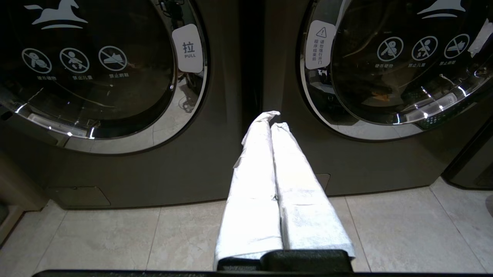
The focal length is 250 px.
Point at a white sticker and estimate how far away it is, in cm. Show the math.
Pixel: (187, 44)
Opposite edges: (183, 26), (193, 72)
Size in the image = sqrt((193 - 183)**2 + (72 - 26)**2) = 47 px
Actual size ~ 9.7 cm
Distance = focal length * actual size / size in the image = 250 * 9.7 / 47 = 51.6 cm
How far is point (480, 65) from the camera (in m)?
0.584
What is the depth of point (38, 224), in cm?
92.8
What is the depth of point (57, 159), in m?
0.741
